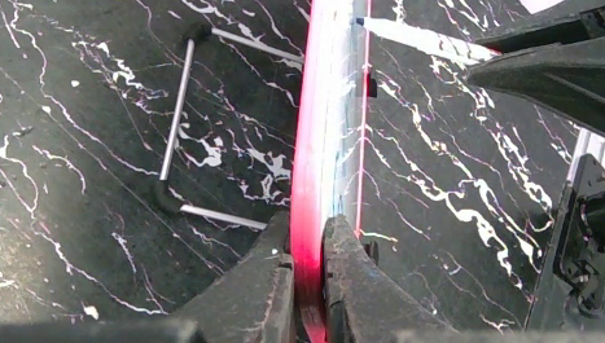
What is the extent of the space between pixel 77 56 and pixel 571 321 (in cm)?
51.2

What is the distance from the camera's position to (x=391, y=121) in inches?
20.37

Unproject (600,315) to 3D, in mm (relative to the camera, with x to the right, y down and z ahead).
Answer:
(316, 152, 584)

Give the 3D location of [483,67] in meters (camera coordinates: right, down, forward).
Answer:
(0.086, -0.049, 0.261)

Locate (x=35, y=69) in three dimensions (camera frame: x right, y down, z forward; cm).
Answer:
(-16.8, -6.5, 35.3)

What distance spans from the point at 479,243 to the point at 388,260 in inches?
4.71

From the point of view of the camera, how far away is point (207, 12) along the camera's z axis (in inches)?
17.53

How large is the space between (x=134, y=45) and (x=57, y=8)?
0.054m

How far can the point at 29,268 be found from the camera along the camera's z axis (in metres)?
0.312

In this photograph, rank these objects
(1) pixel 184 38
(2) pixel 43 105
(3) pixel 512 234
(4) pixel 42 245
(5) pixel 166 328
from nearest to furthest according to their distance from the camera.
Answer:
(5) pixel 166 328, (4) pixel 42 245, (2) pixel 43 105, (1) pixel 184 38, (3) pixel 512 234

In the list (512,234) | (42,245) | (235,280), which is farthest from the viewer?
(512,234)

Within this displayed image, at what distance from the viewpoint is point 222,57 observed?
17.20 inches

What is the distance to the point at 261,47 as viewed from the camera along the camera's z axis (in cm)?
46.4

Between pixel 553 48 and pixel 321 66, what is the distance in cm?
16.4

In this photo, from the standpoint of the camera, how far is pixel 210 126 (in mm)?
409

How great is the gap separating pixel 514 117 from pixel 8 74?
1.690 ft

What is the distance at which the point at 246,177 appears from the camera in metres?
0.410

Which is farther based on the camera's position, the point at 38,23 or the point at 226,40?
the point at 226,40

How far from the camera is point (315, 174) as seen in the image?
0.112 metres

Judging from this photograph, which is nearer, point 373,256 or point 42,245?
point 42,245

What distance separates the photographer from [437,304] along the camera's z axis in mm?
466

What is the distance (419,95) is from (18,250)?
0.384m

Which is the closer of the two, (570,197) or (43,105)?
(43,105)
